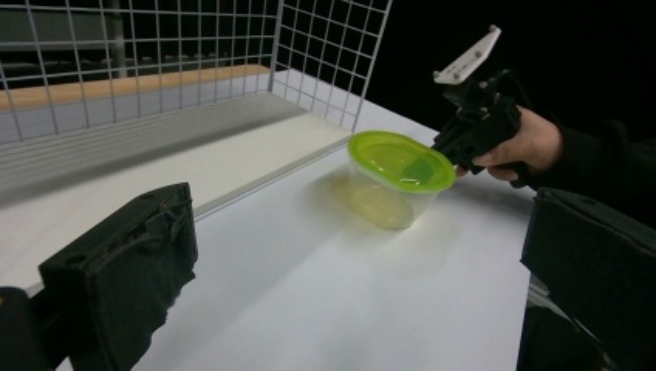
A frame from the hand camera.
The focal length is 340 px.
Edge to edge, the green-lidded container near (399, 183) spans 0.083 metres.
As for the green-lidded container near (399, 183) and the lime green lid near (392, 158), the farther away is the lime green lid.
